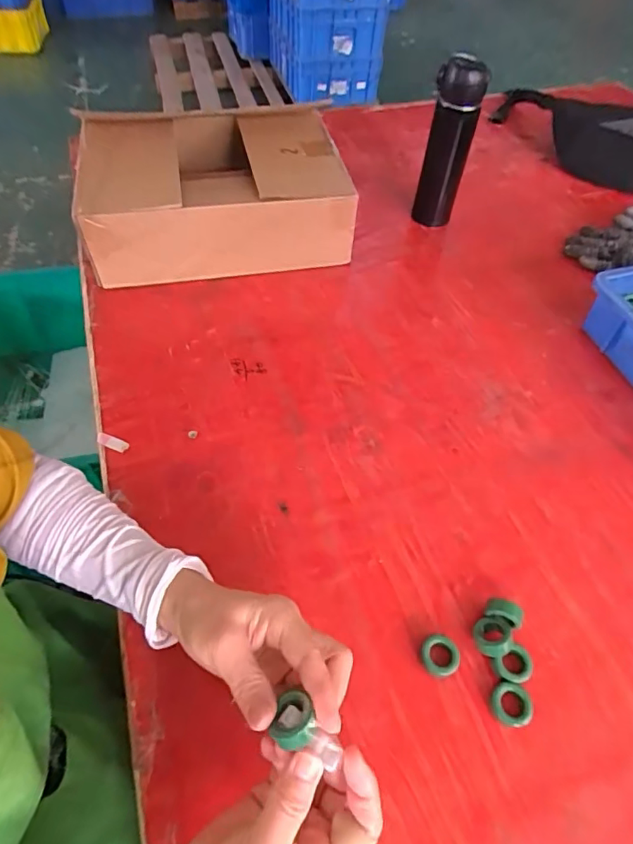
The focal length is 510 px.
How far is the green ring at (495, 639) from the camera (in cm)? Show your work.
Edge pixels: (491, 617), (491, 657)
Actual size ≈ 3.4 cm
Apparent size = 657 - 617 = 40 px
Distance = focal length × actual size / apparent size = 510 × 3.4 / 40 = 43.4 cm
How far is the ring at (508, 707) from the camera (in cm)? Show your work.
Edge pixels: (510, 682), (510, 727)
Actual size ≈ 3.6 cm
Apparent size = 727 - 682 = 45 px
Distance = focal length × actual size / apparent size = 510 × 3.6 / 45 = 40.8 cm
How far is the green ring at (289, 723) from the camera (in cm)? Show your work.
Edge pixels: (292, 687), (292, 752)
Actual size ≈ 3.8 cm
Apparent size = 752 - 687 = 65 px
Distance = focal length × actual size / apparent size = 510 × 3.8 / 65 = 29.8 cm
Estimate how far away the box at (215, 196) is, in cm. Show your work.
Edge pixels: (73, 202), (358, 195)
Actual size ≈ 40.4 cm
Apparent size = √((358 - 73)² + (202 - 195)²) = 285 px
Distance = focal length × actual size / apparent size = 510 × 40.4 / 285 = 72.3 cm
